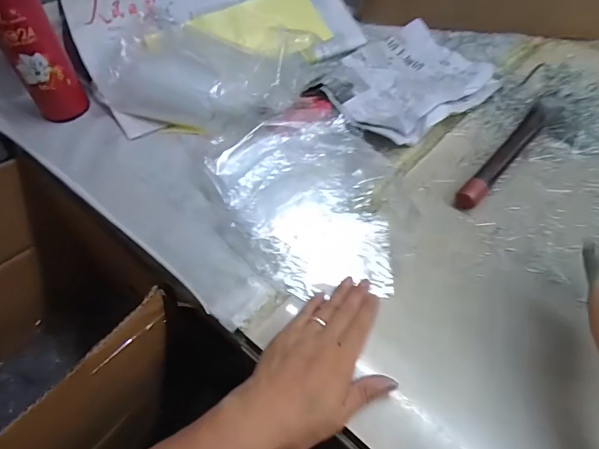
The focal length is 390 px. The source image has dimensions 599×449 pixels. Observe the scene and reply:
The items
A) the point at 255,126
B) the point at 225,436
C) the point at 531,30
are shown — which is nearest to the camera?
the point at 225,436

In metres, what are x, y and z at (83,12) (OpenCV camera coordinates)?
(-0.326, -0.321, 0.588)

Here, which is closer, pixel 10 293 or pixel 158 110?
pixel 158 110

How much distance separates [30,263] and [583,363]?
772mm

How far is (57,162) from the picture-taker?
52.0 cm

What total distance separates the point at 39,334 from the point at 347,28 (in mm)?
779

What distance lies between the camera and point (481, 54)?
69.4cm

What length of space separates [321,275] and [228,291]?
96 millimetres

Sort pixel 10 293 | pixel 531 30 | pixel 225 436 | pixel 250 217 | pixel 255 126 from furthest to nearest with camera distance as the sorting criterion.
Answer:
pixel 531 30
pixel 10 293
pixel 255 126
pixel 250 217
pixel 225 436

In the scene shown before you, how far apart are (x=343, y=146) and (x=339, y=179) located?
6.0cm

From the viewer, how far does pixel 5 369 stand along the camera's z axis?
2.245 feet

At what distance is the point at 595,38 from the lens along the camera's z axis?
28.70 inches

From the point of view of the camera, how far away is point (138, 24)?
0.617 meters

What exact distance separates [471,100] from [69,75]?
0.574 meters

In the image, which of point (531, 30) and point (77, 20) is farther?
point (531, 30)

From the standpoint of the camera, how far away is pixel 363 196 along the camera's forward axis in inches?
18.48

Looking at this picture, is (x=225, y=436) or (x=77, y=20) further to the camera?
(x=77, y=20)

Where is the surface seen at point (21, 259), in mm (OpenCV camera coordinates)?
(-457, 58, 641)

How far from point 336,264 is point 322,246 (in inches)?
1.07

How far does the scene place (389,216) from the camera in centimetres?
45.5

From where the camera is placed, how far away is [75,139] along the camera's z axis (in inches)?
21.19

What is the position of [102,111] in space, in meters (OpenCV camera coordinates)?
(-0.286, -0.163, 0.563)

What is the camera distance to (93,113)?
566mm
